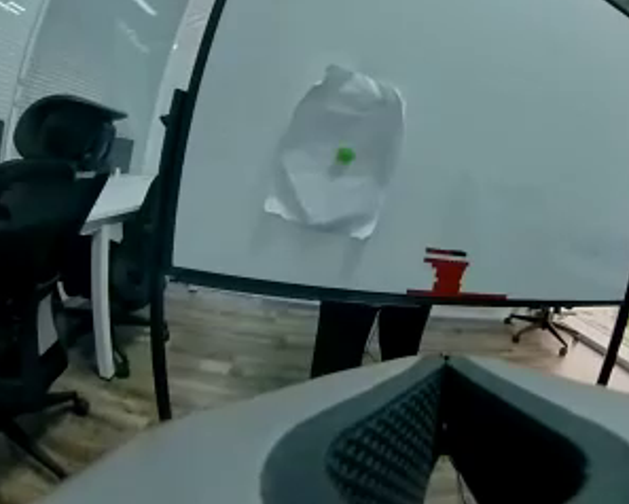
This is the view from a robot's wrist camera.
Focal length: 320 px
proximity winner pixel (259, 322) vs pixel (401, 149): pixel (401, 149)
far object pixel (551, 278) vs pixel (538, 90): pixel (551, 278)
pixel (430, 132) z distance from camera: 56.8 centimetres
d(pixel (401, 149), pixel (551, 278)): 50.4 centimetres
Distance (pixel (259, 322), pixel (538, 90)): 219.0 centimetres
